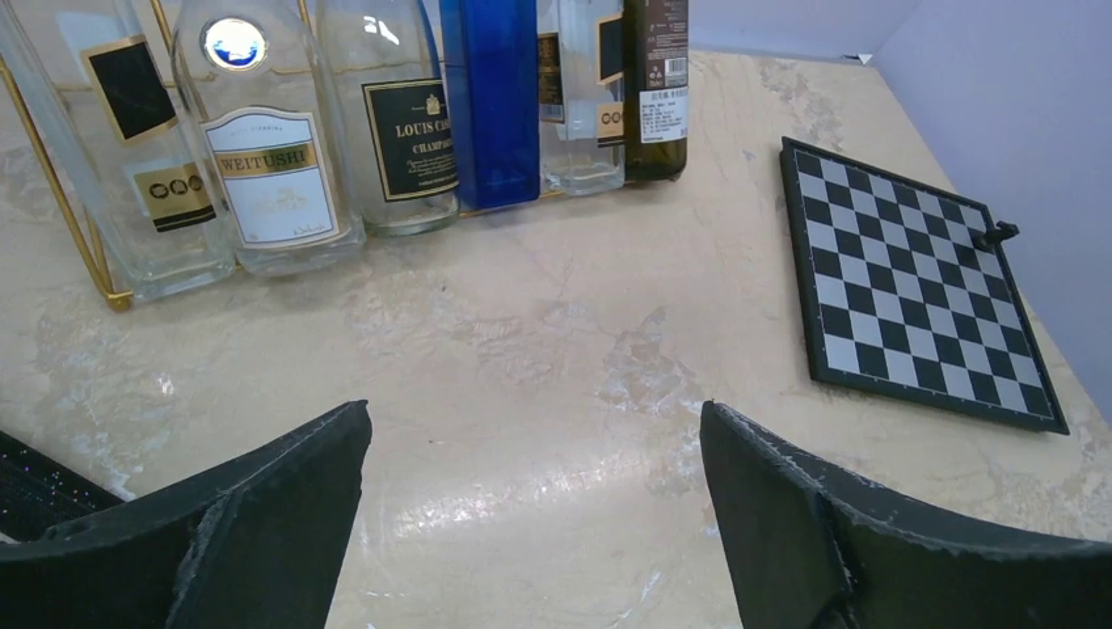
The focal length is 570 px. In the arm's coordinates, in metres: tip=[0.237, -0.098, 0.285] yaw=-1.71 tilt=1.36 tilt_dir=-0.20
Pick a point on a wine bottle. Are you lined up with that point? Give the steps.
Wine bottle: pixel (661, 55)
Spot straight below the gripper: (431, 546)
Offset right in the image ≈ 0.140 m
Offset up in the image ≈ 0.394 m
Image right, in the arm's axes = (cos(yaw), sin(yaw)) = (cos(-1.71), sin(-1.71)) = (-0.139, -0.990)
Image up, in the arm's axes = (-sin(yaw), cos(yaw)) = (0.990, -0.139)
Move = offset right × image right + offset up × image up = 0.140 × (-0.139, -0.990) + 0.394 × (0.990, -0.139) = (0.371, -0.193) m
Target = tip + move = (0.237, -0.098) + (0.371, -0.193) = (0.608, -0.291) m
Length of the move = √(0.371² + (-0.193)²) = 0.418 m
Lined up (within 0.02 m)? 0.418 ≥ 0.02, so no
